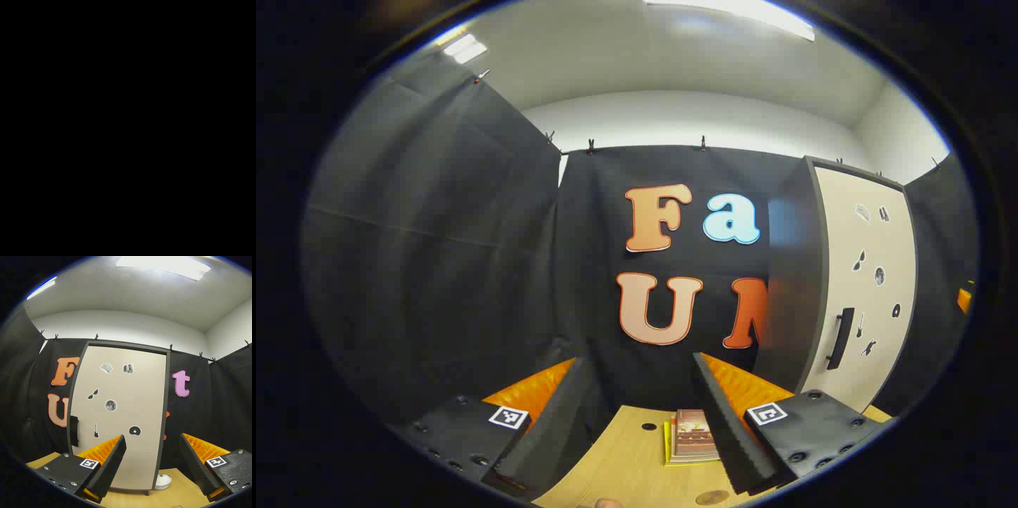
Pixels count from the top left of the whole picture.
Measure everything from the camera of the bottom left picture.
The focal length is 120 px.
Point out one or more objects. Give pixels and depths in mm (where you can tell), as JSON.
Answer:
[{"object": "white bowl", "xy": [163, 481]}, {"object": "dark handle", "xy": [73, 431], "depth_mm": 366}, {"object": "cabinet", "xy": [118, 413], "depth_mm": 404}]

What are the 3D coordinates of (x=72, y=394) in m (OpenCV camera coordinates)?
(-0.232, 0.058, 0.430)

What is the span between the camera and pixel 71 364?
40.12 inches

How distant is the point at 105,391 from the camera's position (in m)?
0.430

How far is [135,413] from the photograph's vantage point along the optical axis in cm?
40.0

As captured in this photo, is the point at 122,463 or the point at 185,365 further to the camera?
the point at 185,365

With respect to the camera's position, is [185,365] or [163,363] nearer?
[163,363]

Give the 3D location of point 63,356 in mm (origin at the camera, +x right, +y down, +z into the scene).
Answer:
(-703, -310, 1049)

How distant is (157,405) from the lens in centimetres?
40.3

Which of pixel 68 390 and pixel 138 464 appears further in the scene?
pixel 68 390

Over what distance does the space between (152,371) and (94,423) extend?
33.3cm

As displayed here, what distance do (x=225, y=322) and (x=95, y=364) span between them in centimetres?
216.7

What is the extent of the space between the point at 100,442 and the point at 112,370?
0.335 m

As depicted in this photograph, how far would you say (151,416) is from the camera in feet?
1.287

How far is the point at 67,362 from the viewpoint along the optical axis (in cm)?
102.6

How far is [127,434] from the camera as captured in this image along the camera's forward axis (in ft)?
1.245

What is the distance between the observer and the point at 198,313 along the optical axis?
52.80 inches

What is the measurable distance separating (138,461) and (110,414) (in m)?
0.247
